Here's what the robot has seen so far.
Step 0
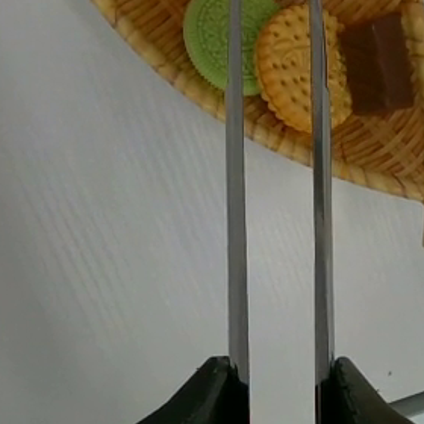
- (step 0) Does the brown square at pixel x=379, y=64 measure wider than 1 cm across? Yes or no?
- Yes.
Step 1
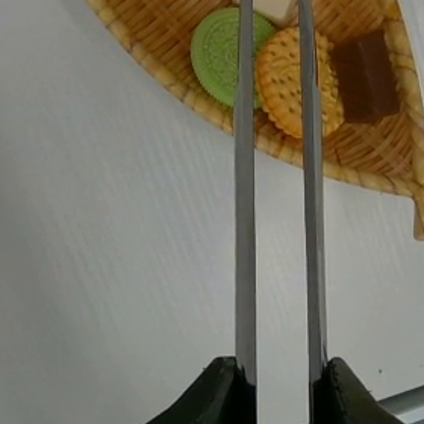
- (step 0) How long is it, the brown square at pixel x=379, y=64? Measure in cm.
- Probably 3.5 cm.
